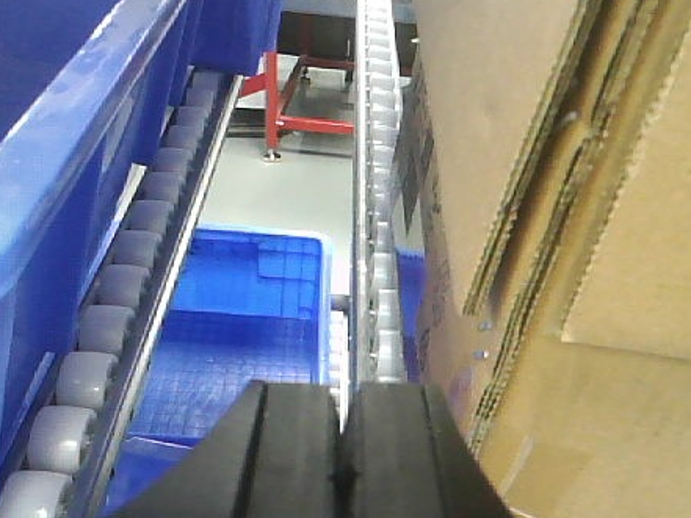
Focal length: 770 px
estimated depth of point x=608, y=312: 19.8 cm.
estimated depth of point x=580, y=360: 22.2 cm.
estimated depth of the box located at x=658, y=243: 18.8 cm.
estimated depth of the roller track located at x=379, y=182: 59.1 cm.
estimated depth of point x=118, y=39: 27.6 cm.
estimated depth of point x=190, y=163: 55.4 cm.
